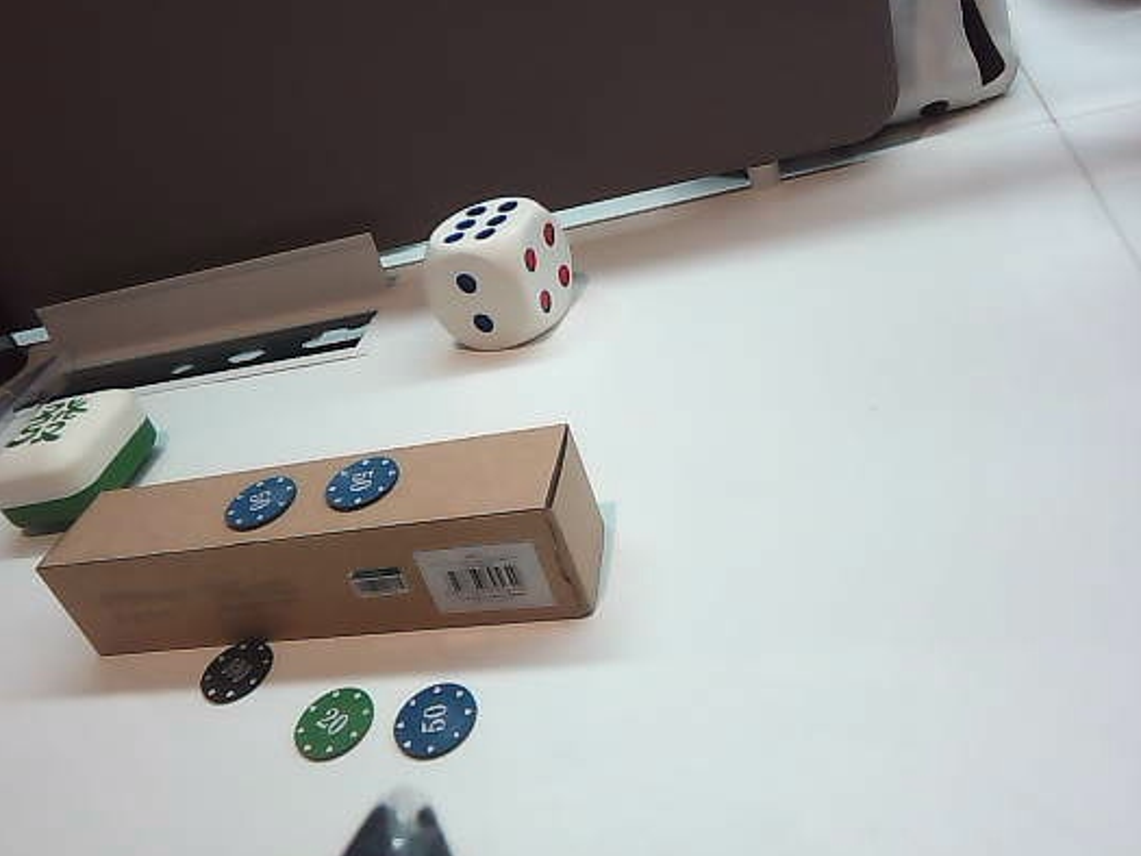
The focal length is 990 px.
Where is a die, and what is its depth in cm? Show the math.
Position in the image: (498, 266)
Opposite edges: (498, 198), (498, 348)
Size in the image = 348 - 198 = 150 px
Real size ≈ 10.7 cm
Distance from the camera = focal length × real size / size in the image = 990 × 10.7 / 150 = 70.6 cm
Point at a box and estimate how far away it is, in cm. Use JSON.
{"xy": [485, 535], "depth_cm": 44.7}
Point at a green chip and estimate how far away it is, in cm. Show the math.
Position in the image: (335, 722)
Opposite edges: (300, 752), (366, 696)
Size in the image = √((366 - 300)² + (752 - 696)²) = 87 px
Real size ≈ 3.8 cm
Distance from the camera = focal length × real size / size in the image = 990 × 3.8 / 87 = 43.2 cm
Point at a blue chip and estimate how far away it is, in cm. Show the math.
Position in the image: (435, 720)
Opposite edges: (398, 745), (472, 696)
Size in the image = √((472 - 398)² + (745 - 696)²) = 89 px
Real size ≈ 3.9 cm
Distance from the camera = focal length × real size / size in the image = 990 × 3.9 / 89 = 43.4 cm
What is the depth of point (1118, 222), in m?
0.585
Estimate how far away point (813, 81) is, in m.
0.726
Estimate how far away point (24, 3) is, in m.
0.801
